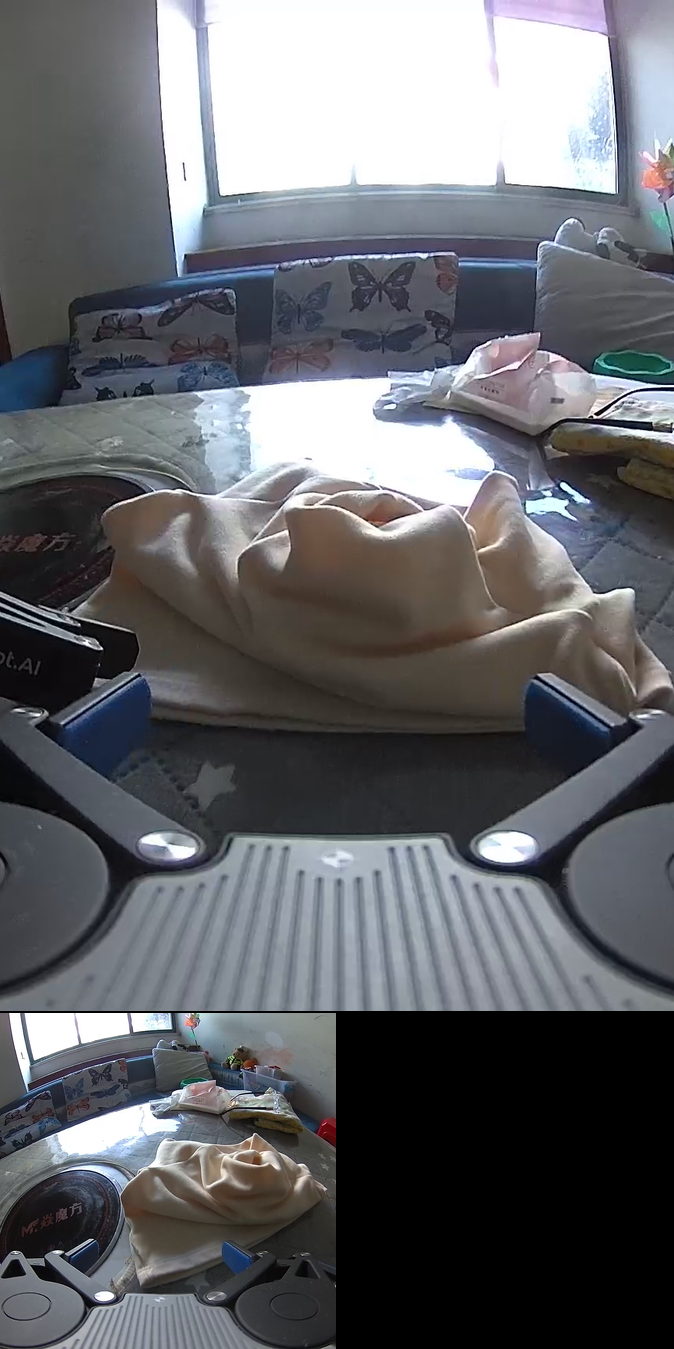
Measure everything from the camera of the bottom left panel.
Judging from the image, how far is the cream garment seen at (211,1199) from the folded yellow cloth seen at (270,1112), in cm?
31

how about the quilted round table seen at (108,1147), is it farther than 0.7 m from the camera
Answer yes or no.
No

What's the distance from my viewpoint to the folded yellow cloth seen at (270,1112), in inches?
15

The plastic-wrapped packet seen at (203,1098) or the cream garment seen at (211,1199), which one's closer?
cream garment

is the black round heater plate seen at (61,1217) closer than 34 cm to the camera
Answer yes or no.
Yes

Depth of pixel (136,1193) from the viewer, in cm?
22

